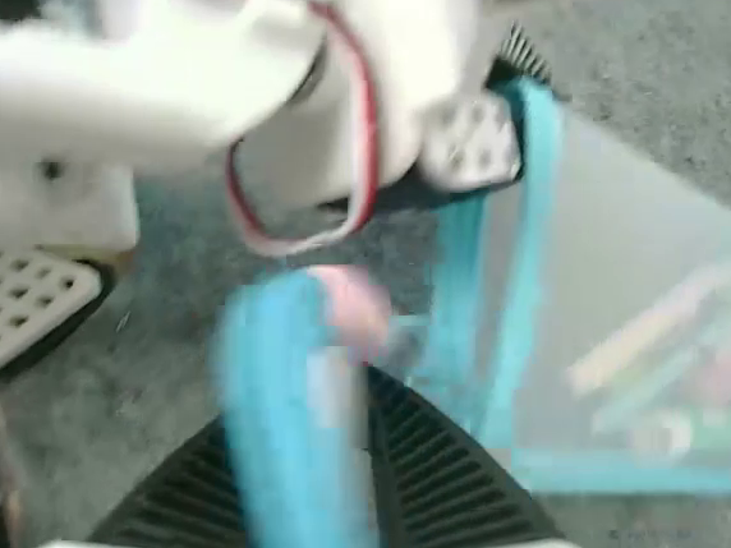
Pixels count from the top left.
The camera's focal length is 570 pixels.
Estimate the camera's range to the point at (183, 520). ~3.2 inches
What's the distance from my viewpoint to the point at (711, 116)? ~12.0 inches
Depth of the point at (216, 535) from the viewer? ~3.2 inches
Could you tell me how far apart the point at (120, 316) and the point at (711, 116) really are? ~12.1 inches
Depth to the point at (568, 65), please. ~11.4 inches
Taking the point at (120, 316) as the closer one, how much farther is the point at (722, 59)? ~3.4 inches
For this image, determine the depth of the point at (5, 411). ~8.4 inches
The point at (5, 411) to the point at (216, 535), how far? ~6.8 inches
